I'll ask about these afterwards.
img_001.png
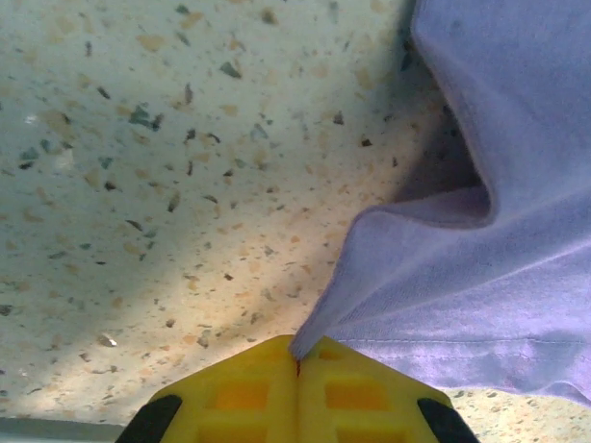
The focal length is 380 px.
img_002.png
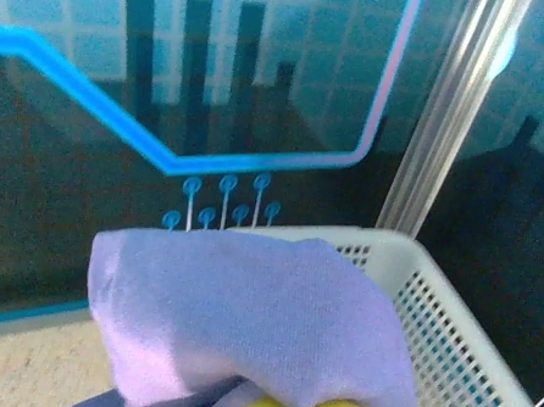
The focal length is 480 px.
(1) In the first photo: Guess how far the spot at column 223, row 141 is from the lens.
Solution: That's 7.2 cm.
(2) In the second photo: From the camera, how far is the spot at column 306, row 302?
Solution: 9.5 cm from the camera.
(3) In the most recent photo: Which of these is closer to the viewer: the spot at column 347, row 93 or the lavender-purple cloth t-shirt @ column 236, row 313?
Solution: The lavender-purple cloth t-shirt @ column 236, row 313 is in front.
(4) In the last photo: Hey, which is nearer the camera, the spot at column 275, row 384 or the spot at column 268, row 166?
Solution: Looks like the spot at column 275, row 384.
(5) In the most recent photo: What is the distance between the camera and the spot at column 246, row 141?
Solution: Approximately 46.1 cm.
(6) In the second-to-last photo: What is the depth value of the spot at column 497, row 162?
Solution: The camera is 7.7 cm from the spot at column 497, row 162.
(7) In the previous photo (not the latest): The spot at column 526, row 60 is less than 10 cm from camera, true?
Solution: yep
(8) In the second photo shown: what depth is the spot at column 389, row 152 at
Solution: 53.4 cm.
